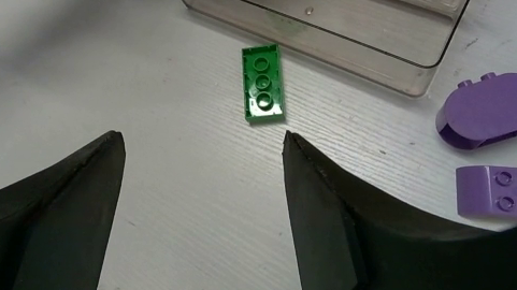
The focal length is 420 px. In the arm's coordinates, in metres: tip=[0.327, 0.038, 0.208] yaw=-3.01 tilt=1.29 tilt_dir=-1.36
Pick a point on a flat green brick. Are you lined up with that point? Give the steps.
Flat green brick: at (263, 83)
Where the gripper would land if lowered vertically: (279, 211)
Error right in the picture: about -0.006 m
Error up in the picture: about 0.105 m
Picture right, in the arm's axes = (cos(yaw), sin(yaw)) = (cos(-3.01), sin(-3.01)) = (-0.991, -0.131)
Picture up, in the arm's axes = (-sin(yaw), cos(yaw)) = (0.131, -0.991)
Move = error right * picture right + error up * picture up = -0.006 * (-0.991, -0.131) + 0.105 * (0.131, -0.991) = (0.020, -0.103) m
Goal = tip + move = (0.327, 0.038) + (0.020, -0.103) = (0.347, -0.065) m
Distance to move = sqrt(0.020^2 + (-0.103)^2) = 0.105 m
Lined up (within 0.02 m)? 0.105 >= 0.02, so no
